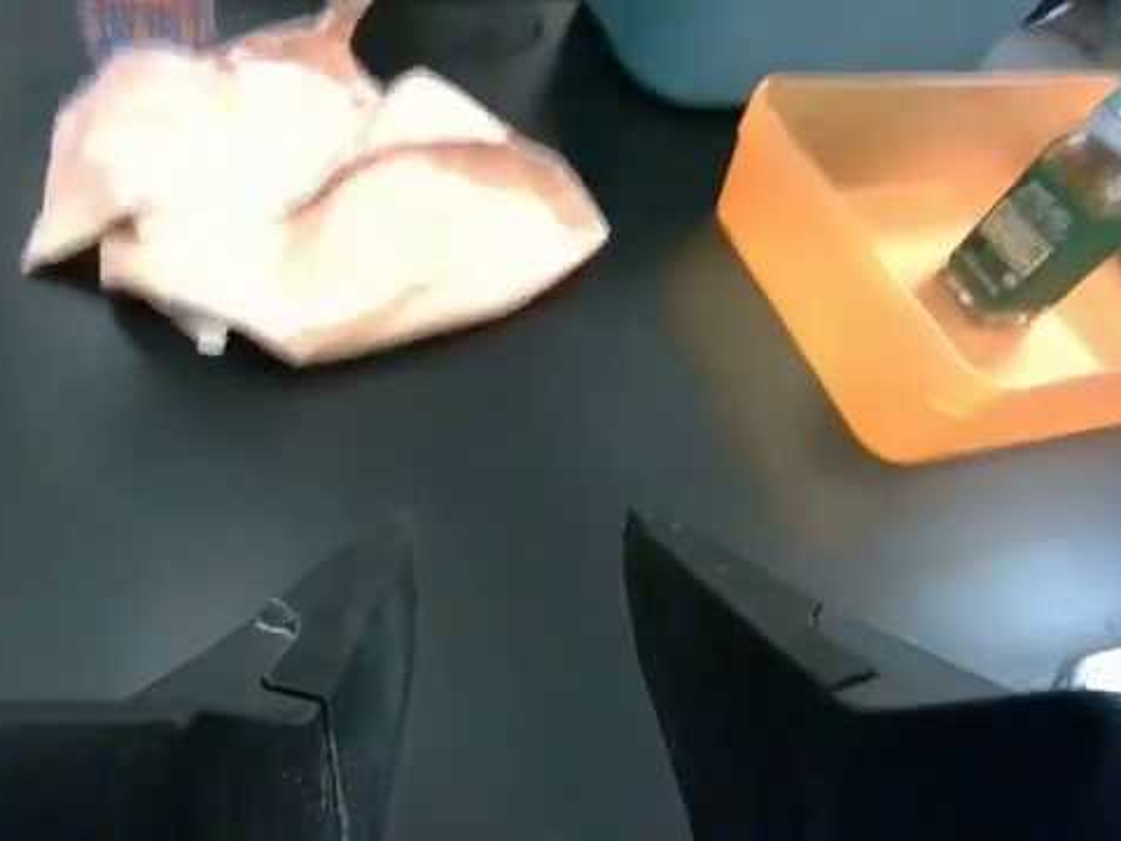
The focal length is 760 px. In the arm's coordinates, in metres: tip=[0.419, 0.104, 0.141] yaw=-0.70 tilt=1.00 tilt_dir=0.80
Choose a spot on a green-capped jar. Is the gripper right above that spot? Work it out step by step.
Green-capped jar: at (1094, 188)
Where the gripper would land: (443, 772)
Error right in the image ≈ 0.272 m
Error up in the image ≈ 0.221 m
Image right, in the arm's axes = (cos(yaw), sin(yaw)) = (cos(-0.70), sin(-0.70)) = (0.765, -0.644)
Image up, in the arm's axes = (-sin(yaw), cos(yaw)) = (0.644, 0.765)
Move = error right * image right + error up * image up = 0.272 * (0.765, -0.644) + 0.221 * (0.644, 0.765) = (0.350, -0.006) m
New position = tip + move = (0.419, 0.104) + (0.350, -0.006) = (0.769, 0.098) m
Distance to move = sqrt(0.350^2 + (-0.006)^2) = 0.350 m
Lined up (within 0.02 m)? 0.350 >= 0.02, so no
